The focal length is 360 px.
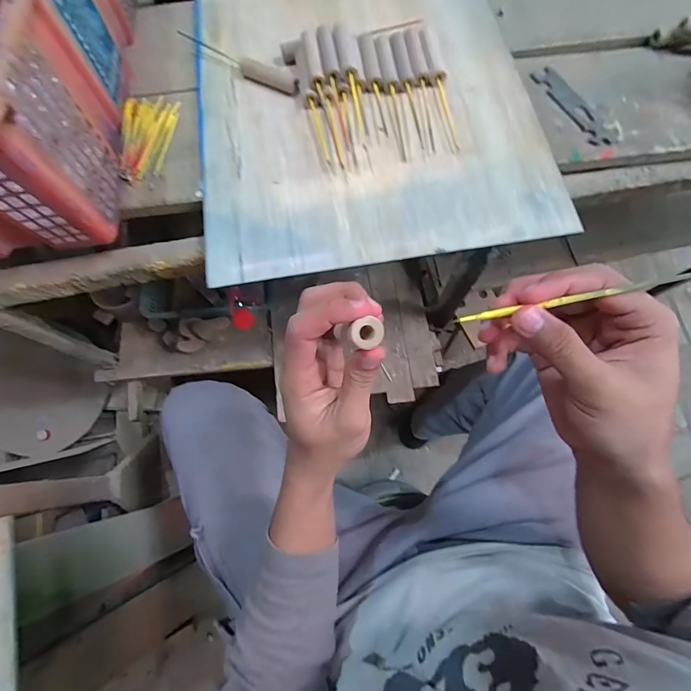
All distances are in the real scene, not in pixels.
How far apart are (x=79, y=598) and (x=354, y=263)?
2.001 feet

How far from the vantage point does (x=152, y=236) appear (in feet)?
2.62

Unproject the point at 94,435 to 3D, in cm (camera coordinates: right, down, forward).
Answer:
(-62.5, 22.6, 90.3)

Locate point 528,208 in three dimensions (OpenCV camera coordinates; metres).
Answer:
(0.199, -0.149, 0.393)

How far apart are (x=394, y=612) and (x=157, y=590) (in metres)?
0.52

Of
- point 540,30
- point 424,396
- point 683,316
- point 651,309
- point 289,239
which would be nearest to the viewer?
point 651,309

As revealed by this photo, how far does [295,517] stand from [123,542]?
51.4cm

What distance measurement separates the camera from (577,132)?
434 millimetres

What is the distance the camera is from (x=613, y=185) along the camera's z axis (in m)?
0.44

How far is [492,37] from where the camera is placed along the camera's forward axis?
1.550 ft

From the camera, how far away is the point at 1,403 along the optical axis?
86.0 centimetres

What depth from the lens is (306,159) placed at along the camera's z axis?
422mm

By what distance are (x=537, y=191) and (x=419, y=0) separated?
34.4 cm

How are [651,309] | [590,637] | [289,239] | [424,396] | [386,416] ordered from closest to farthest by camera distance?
[651,309] < [590,637] < [289,239] < [424,396] < [386,416]

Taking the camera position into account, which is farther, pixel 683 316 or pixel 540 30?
pixel 683 316

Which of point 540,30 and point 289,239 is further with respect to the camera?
point 540,30

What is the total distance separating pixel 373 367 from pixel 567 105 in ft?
1.53

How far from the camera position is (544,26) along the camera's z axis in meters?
0.49

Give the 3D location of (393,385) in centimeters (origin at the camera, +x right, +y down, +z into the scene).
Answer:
(9.1, 7.7, 68.9)

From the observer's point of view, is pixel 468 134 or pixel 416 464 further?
pixel 416 464

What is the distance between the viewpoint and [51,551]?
48.5 centimetres

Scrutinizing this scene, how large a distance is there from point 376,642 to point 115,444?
831 millimetres

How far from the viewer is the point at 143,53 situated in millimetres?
494
